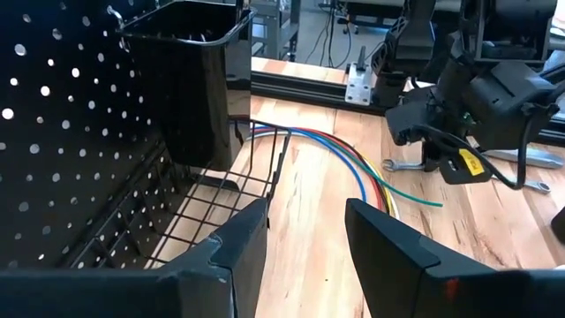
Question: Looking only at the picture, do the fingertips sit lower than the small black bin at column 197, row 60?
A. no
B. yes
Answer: B.

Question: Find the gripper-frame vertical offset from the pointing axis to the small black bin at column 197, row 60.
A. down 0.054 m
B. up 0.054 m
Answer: B.

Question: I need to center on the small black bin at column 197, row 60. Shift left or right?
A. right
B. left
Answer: B.

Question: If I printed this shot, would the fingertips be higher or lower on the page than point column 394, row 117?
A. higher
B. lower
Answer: B.

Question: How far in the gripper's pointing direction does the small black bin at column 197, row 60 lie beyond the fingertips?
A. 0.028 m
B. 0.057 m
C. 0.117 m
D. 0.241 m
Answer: C.

